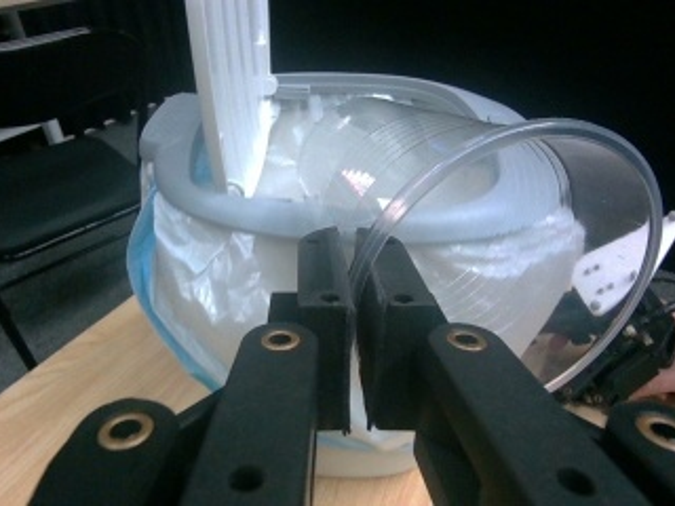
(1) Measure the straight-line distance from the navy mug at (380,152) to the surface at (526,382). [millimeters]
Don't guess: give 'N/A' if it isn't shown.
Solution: N/A
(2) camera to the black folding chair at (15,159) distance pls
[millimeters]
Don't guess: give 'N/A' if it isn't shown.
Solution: The depth is 1053 millimetres.
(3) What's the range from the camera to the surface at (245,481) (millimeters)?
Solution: It's 49 millimetres away.
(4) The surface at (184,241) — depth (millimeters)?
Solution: 197 millimetres from the camera.
